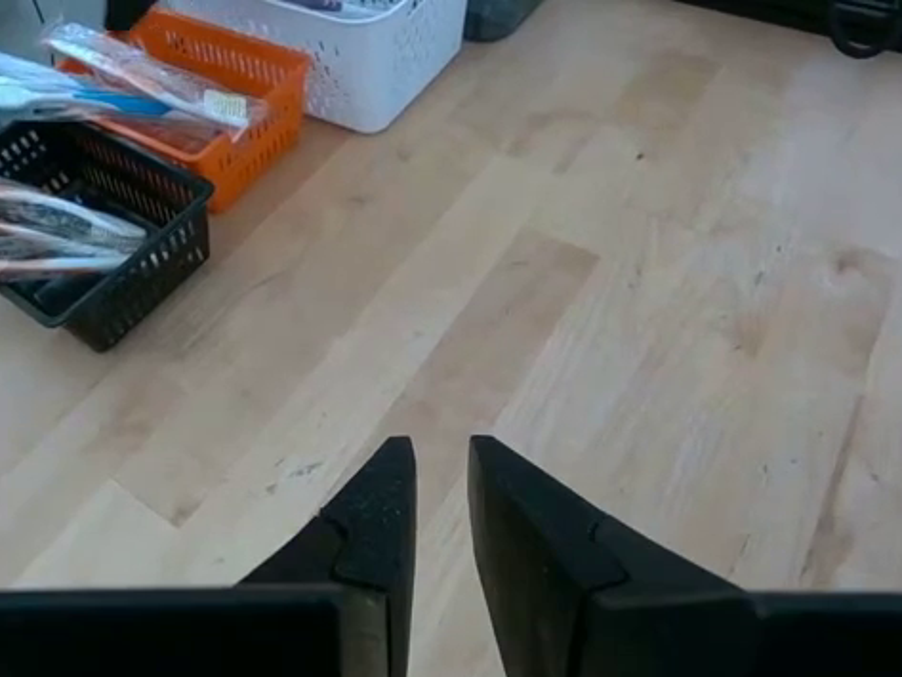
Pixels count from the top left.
Input: Relative to the orange bin located at (256,67), tell me if the black bin located at (58,155) is right or left in the image.
Output: left
Input: down or up in the image to bring the gripper closer to the orange bin located at (256,67)?
Output: up
Input: Is advancing the gripper 790 millimetres enough to take its fingertips past the black bin located at (58,155)? (Y/N)
Output: Y
